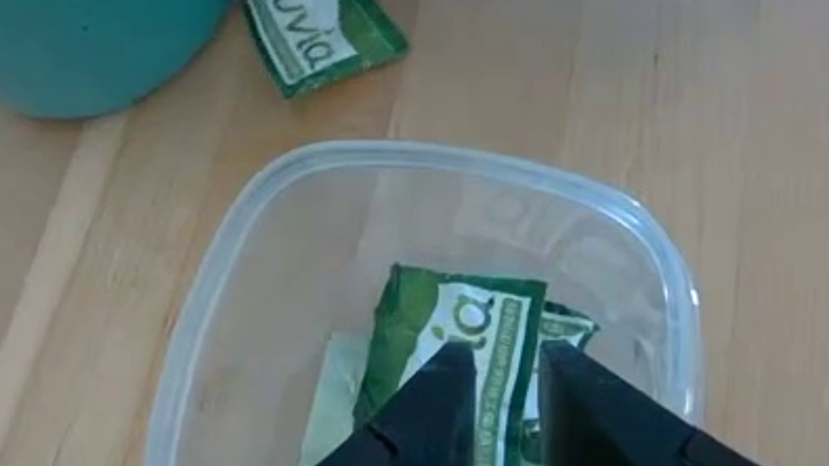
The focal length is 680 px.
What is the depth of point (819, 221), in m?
0.162
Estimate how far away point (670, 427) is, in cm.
7.5
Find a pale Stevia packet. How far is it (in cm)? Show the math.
Pixel: (324, 30)
Edge pixels: (259, 46), (377, 2)
Span in the image = sqrt((377 - 259)**2 + (46 - 2)**2) = 126 px
Real span ~ 3.7 cm
Distance from the camera = focal length * real span / span in the image = 680 * 3.7 / 126 = 20.0 cm
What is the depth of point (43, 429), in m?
0.174
